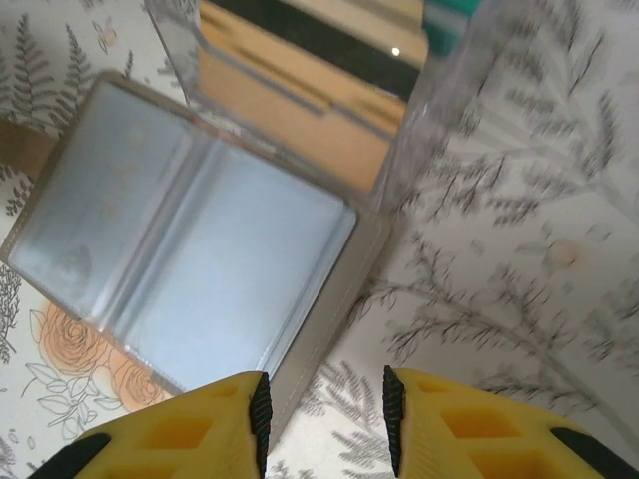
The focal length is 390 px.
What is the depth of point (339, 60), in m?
0.119
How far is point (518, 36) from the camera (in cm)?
14.4
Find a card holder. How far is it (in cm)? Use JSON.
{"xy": [221, 258], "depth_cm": 15.2}
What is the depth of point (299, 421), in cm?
14.8
